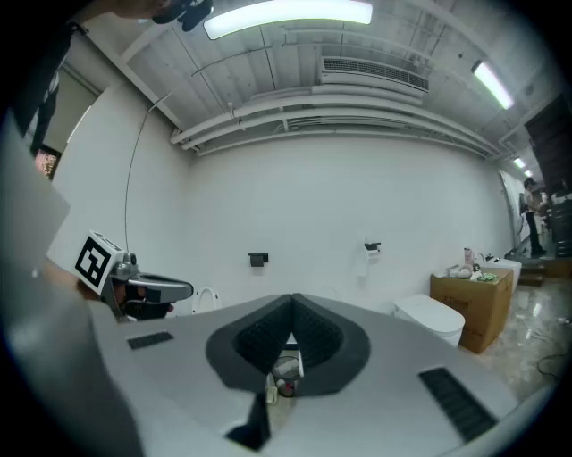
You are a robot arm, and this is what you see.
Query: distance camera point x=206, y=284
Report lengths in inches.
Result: 55.9 inches
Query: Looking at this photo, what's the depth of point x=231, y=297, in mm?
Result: 1361 millimetres
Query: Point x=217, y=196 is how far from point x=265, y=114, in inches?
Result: 46.8 inches
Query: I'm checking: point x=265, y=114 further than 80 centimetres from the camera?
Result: Yes
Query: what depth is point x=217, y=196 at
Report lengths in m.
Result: 1.596 metres
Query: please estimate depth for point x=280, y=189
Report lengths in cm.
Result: 150.3 centimetres
